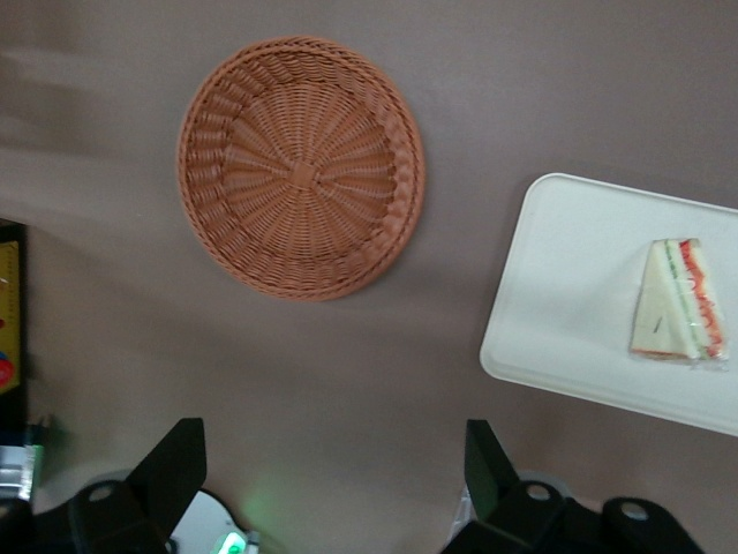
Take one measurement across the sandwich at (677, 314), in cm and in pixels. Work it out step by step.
True span ≈ 13.9 cm
Endpoints: (677, 239), (677, 359)
Span in the image = 359 - 239 = 120 px
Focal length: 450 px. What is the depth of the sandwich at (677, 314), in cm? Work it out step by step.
Depth = focal length × true span / span in the image = 450 × 13.9 / 120 = 52.1 cm
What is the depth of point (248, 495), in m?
0.699
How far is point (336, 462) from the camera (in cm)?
66.1
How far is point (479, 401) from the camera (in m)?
0.605
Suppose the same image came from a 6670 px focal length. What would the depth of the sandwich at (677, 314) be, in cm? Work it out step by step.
Depth = focal length × true span / span in the image = 6670 × 13.9 / 120 = 772.6 cm
